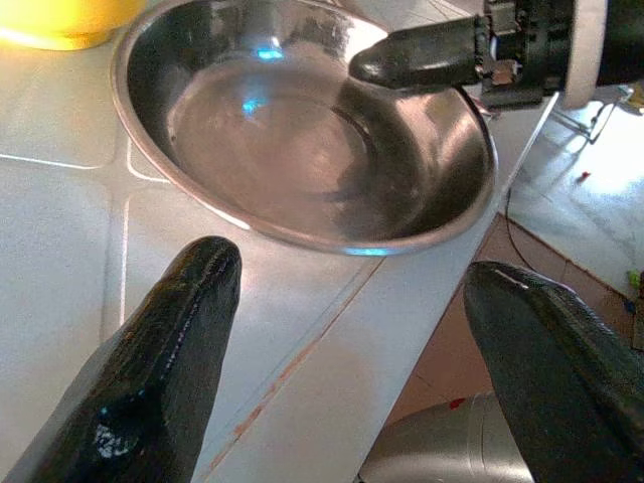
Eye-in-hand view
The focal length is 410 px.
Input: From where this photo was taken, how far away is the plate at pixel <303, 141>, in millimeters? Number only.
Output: 207
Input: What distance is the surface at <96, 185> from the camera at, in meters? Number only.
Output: 0.152
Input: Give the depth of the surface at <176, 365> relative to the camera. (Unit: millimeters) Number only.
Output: 61
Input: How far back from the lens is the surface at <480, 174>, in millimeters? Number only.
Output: 197
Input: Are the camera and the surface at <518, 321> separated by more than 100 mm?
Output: No
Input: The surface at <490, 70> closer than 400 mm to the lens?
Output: Yes
